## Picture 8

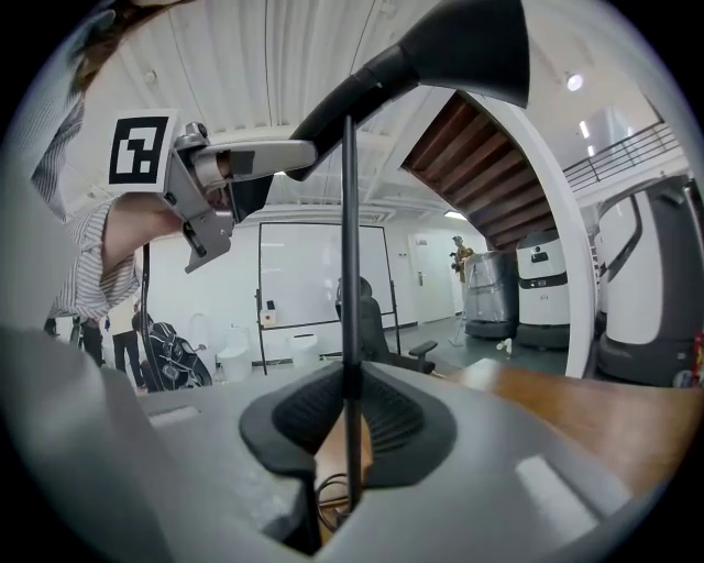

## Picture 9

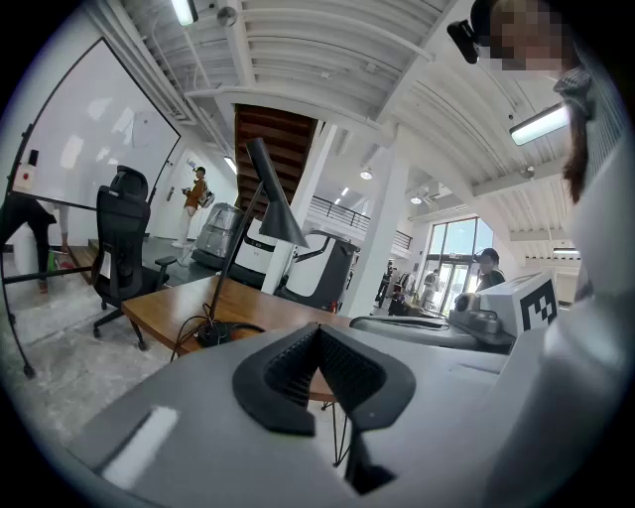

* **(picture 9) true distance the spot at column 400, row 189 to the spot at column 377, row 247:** 0.7 metres
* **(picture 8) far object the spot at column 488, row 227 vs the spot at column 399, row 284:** the spot at column 399, row 284
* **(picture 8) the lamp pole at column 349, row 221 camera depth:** 0.1 metres
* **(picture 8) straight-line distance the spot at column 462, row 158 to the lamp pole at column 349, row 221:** 2.5 metres
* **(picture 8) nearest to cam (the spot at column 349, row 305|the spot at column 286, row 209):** the spot at column 349, row 305
